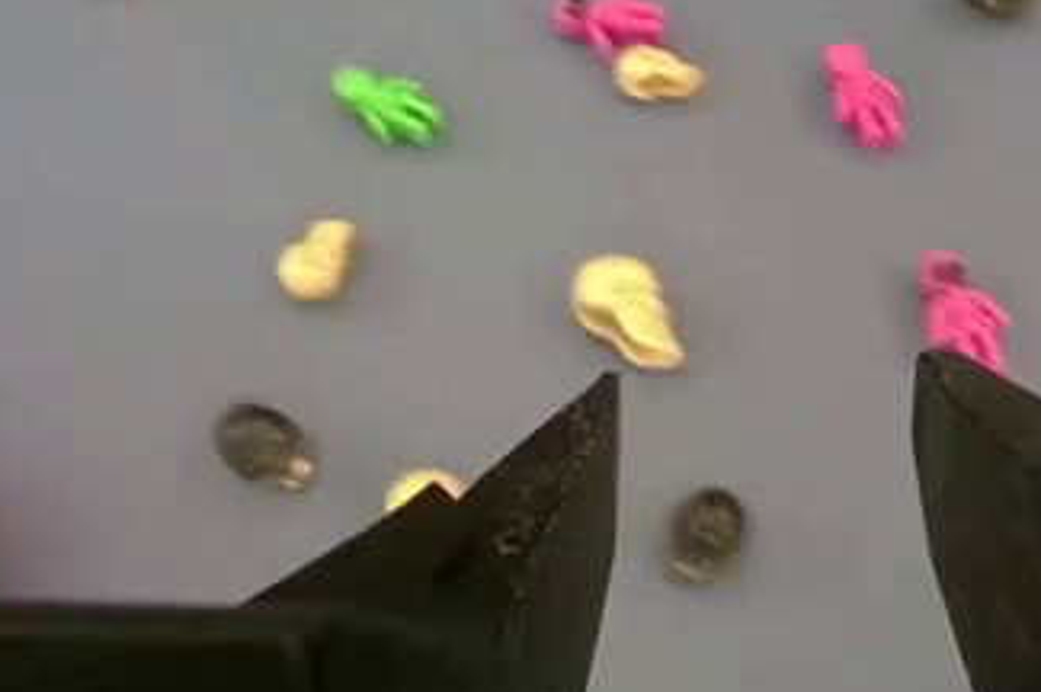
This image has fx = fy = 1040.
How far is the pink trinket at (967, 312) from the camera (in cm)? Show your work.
True size ~ 2.0 cm
Edges: (924, 312), (1004, 312)
Apparent size = 1004 - 924 = 80 px
Depth = focal length * true size / apparent size = 1040 * 2.0 / 80 = 26.0 cm
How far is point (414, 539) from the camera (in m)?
0.07
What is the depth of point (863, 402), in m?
0.27
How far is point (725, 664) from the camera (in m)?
0.24
